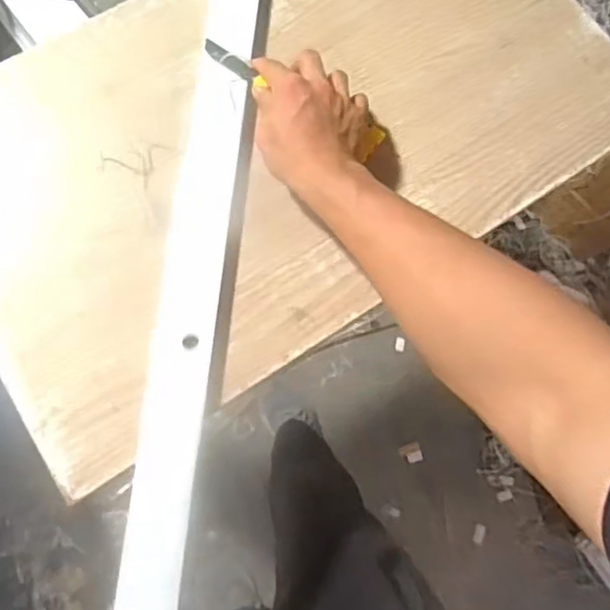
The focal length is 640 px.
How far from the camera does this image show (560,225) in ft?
5.065

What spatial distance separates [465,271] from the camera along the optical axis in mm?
390

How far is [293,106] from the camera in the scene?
506mm

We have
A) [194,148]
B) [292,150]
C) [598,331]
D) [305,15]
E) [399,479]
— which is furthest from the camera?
[399,479]

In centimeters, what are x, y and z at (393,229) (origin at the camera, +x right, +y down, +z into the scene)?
(5.8, -5.1, 43.2)

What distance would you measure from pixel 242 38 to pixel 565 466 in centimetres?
45.4

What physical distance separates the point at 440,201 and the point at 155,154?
26.3 centimetres

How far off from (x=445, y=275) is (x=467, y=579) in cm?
119.6

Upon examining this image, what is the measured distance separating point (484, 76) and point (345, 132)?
194mm

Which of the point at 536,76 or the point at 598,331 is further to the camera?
the point at 536,76

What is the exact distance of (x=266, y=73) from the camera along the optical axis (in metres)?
0.545

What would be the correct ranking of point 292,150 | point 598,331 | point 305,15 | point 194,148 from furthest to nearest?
point 305,15 > point 194,148 > point 292,150 > point 598,331

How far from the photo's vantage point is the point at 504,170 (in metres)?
0.601

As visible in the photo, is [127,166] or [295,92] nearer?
[295,92]

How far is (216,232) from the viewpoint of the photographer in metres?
0.545

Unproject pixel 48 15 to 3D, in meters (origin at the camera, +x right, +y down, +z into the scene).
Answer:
(-0.528, -0.597, 1.220)

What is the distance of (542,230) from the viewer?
5.086ft

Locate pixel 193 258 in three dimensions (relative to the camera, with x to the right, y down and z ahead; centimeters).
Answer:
(-9.6, -4.0, 53.6)

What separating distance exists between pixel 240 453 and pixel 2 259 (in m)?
0.941

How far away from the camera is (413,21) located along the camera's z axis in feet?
2.038

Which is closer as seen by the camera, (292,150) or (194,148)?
(292,150)

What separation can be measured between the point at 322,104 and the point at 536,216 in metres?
1.171

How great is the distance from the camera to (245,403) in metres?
1.389
